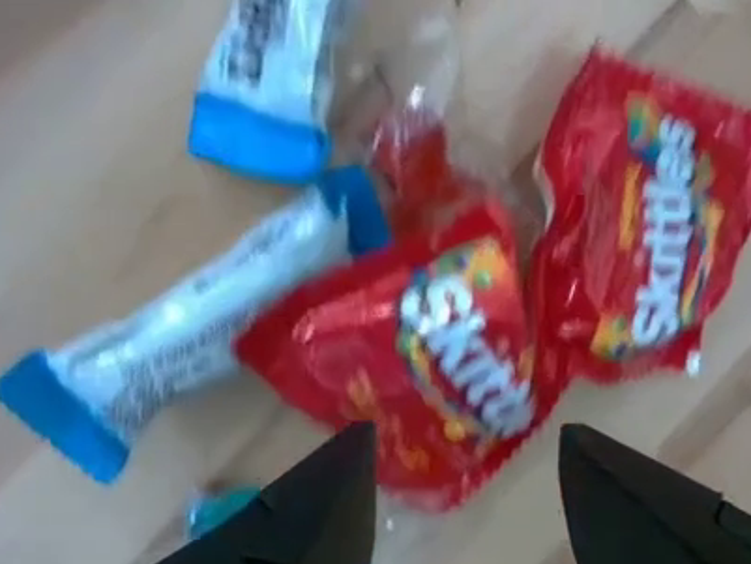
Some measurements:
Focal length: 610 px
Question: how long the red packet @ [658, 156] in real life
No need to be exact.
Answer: 8 centimeters

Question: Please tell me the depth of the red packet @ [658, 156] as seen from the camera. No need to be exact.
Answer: 15 centimeters

